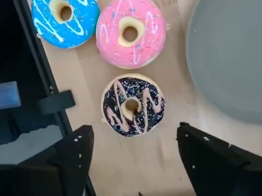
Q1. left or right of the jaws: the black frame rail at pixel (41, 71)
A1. Left for the black frame rail at pixel (41, 71).

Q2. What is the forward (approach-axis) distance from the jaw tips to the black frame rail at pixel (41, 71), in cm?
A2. 15.8 cm along the approach axis.

